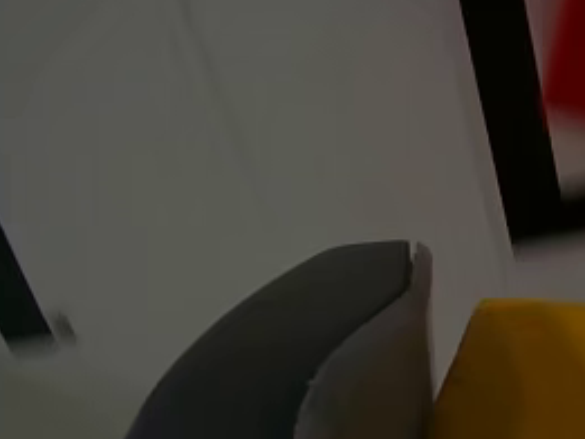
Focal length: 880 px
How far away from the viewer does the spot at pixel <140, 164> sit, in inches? The camera is 11.8 inches from the spot at pixel <140, 164>.
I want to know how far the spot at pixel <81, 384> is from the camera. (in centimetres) The camera is 33.6 centimetres from the spot at pixel <81, 384>.
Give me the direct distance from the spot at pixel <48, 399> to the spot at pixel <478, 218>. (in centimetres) About 17.9 centimetres apart.
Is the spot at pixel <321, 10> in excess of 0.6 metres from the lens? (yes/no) no
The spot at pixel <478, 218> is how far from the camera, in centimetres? I'd say 27.4 centimetres.
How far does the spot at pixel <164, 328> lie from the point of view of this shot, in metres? Close to 0.318 metres.
